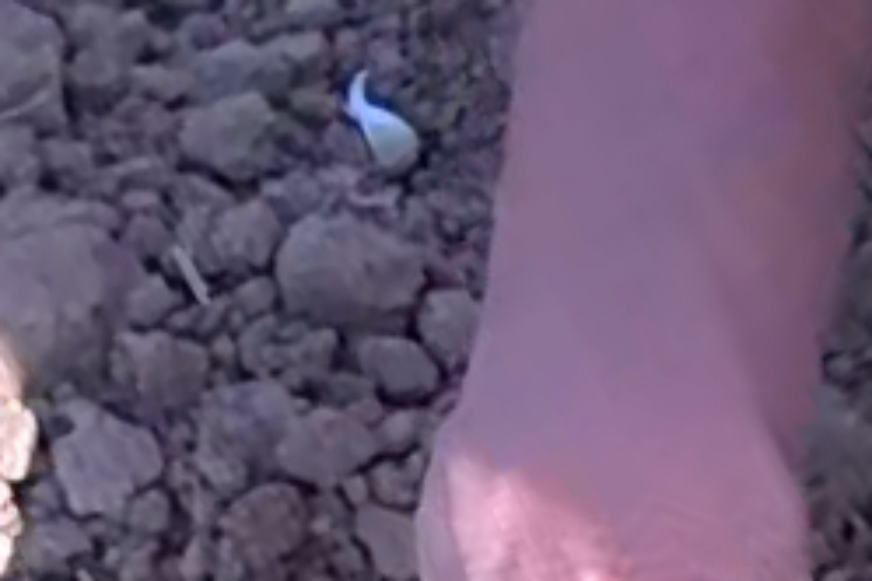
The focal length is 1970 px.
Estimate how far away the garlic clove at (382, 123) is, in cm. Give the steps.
Edge pixels: (348, 85), (417, 162)
Actual size: about 2.6 cm
Apparent size = sqrt((417 - 348)^2 + (162 - 85)^2) = 103 px
Depth = focal length * actual size / apparent size = 1970 * 2.6 / 103 = 49.7 cm
